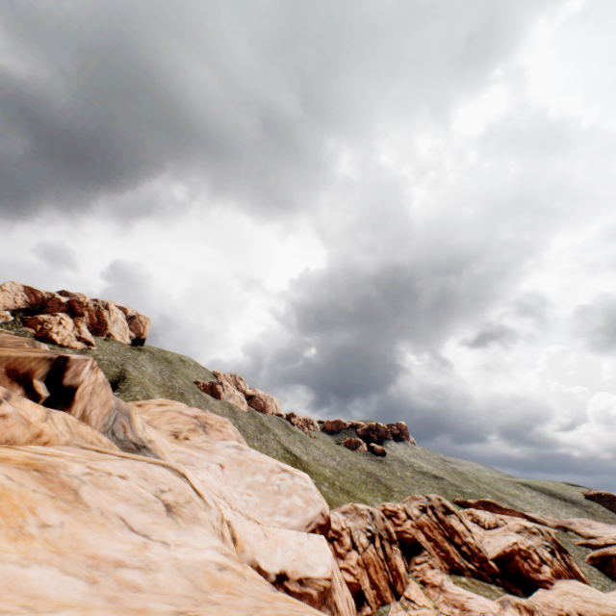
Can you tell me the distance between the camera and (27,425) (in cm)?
723

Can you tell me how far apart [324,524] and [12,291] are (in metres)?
96.7

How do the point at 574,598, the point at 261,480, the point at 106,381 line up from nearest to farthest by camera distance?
the point at 106,381
the point at 261,480
the point at 574,598

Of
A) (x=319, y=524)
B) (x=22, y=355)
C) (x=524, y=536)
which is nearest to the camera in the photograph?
(x=22, y=355)

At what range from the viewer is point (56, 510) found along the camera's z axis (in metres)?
4.78

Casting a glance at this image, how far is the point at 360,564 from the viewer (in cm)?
3197

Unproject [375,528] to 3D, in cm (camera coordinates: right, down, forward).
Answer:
(808, 2631, 3669)

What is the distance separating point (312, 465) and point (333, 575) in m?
59.8

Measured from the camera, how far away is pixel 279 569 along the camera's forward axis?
1012 cm

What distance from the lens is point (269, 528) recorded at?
1143cm

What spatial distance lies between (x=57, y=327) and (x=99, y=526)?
3561 inches

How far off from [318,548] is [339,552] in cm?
2626

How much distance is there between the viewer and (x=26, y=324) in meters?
72.0

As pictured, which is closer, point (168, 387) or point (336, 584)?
point (336, 584)

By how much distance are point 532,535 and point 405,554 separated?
21.5 m

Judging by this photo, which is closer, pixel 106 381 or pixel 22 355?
pixel 22 355

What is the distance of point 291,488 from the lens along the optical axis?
18.2 meters

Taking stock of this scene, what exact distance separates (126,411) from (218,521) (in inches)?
392

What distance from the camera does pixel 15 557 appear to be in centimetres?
368

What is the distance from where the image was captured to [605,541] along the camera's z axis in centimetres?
5606

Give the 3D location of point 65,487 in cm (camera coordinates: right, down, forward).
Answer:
(-429, 318, 546)

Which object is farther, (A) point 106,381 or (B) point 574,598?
(B) point 574,598

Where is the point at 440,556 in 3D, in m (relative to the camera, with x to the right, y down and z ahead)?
(17.67, 33.22, 41.12)
